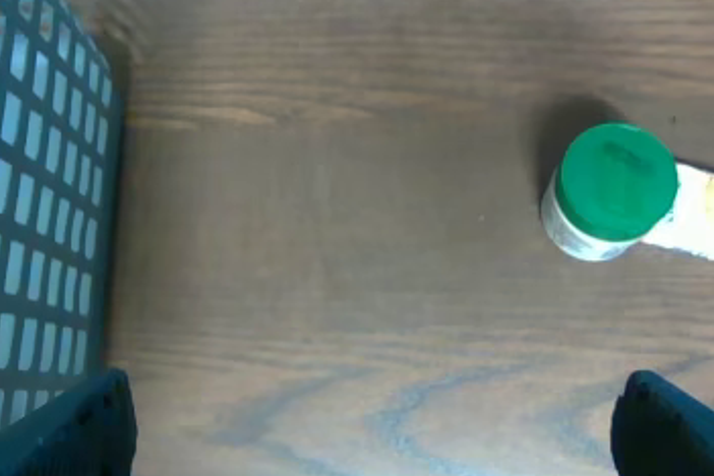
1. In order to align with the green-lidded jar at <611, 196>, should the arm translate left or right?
right
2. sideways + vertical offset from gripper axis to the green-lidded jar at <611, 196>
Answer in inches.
right: 5.3 in / down: 4.0 in
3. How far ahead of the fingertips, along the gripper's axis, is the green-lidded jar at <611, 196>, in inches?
10.0 in
